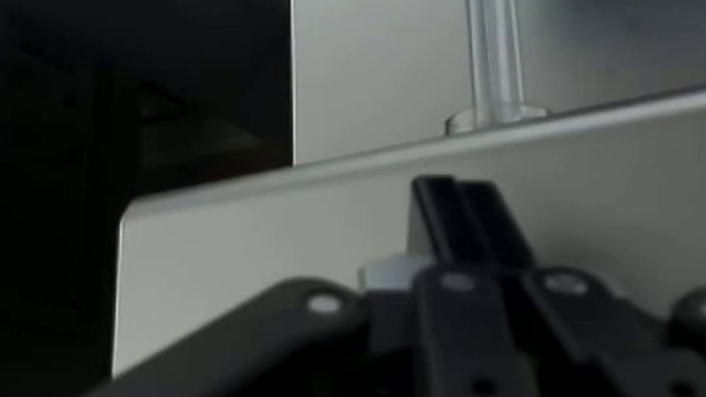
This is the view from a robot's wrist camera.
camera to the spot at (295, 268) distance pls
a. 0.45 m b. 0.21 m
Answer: b.
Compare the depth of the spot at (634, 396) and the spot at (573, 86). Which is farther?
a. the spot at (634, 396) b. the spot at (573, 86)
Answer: b.
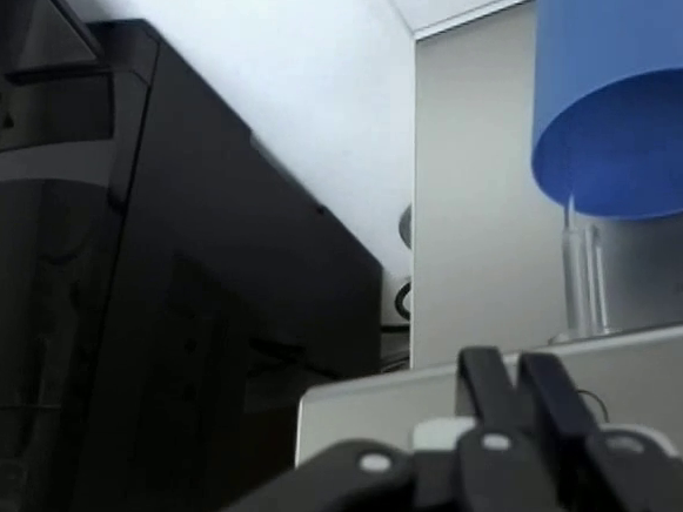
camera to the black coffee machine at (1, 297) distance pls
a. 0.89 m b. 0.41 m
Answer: b.
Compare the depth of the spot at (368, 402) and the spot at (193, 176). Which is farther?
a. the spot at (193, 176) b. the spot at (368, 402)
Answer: a.
